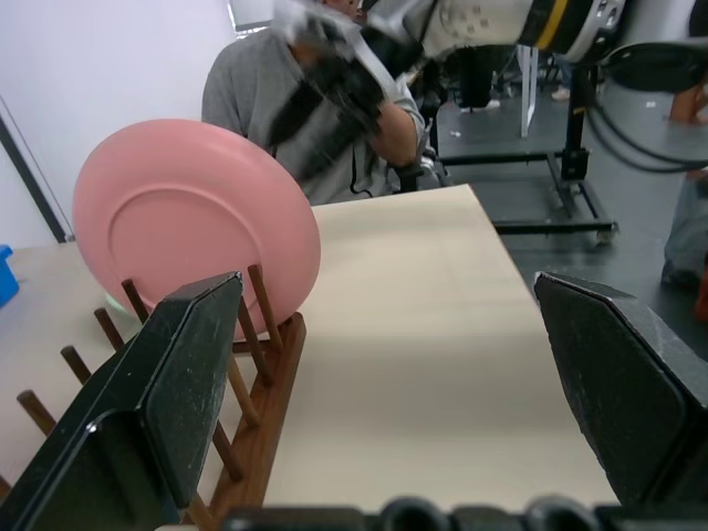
> How far do you reckon pixel (186, 299) is from the grey shirt @ (238, 94)?
Straight line: 0.902 m.
> How far do you reckon pixel (326, 53) is from pixel (156, 124)?
Straight line: 0.134 m.
> How far do you reckon pixel (627, 417) is from pixel (222, 299)?
Straight line: 0.077 m.
> How far do you reckon pixel (316, 237) is from pixel (300, 258)?
Straight line: 0.023 m.
> please estimate depth for the grey shirt @ (238, 94)
0.881 m from the camera.
